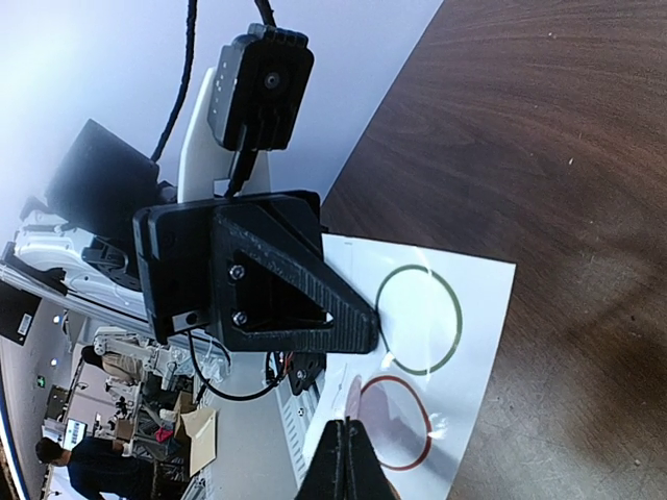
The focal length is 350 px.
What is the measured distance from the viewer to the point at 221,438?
603 mm

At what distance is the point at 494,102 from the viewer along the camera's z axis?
299 millimetres

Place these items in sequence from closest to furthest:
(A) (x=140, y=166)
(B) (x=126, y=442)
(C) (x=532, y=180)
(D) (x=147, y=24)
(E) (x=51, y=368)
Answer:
(A) (x=140, y=166)
(C) (x=532, y=180)
(D) (x=147, y=24)
(B) (x=126, y=442)
(E) (x=51, y=368)

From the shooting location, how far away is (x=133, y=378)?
2.874 meters

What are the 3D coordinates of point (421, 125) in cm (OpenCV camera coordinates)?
(9.9, -14.6, 39.9)

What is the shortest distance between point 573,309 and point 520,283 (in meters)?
0.047

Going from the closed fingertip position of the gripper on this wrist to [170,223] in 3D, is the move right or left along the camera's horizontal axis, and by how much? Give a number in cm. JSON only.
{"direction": "left", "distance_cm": 6.9}

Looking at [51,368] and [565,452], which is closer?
[565,452]

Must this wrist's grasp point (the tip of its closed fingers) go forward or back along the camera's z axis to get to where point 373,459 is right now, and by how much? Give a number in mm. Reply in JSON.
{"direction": "back", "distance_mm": 23}

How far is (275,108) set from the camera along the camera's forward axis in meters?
0.142

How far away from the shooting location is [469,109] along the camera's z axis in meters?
0.329

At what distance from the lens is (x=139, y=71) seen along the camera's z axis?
441 mm

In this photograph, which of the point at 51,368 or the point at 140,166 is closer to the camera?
the point at 140,166

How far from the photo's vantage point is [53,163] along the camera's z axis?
451mm

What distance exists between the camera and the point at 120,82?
1.437ft

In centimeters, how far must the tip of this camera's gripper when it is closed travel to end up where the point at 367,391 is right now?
3.0

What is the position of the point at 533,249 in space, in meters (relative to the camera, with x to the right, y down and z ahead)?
(0.136, 0.001, 0.221)

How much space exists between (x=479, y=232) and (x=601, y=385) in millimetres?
155

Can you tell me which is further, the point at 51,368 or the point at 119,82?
the point at 51,368

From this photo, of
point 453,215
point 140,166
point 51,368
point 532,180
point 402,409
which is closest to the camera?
point 402,409

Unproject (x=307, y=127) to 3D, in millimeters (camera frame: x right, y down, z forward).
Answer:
(-50, -195, 550)

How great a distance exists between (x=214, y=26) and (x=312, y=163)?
10.97 inches

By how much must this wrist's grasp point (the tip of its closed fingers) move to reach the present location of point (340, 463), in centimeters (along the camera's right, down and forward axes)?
(-0.1, -0.6, -2.2)

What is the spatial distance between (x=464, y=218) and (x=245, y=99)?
21.9 cm

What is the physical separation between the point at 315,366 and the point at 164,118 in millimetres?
431

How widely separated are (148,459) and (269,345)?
2.974m

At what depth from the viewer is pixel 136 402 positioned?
2790mm
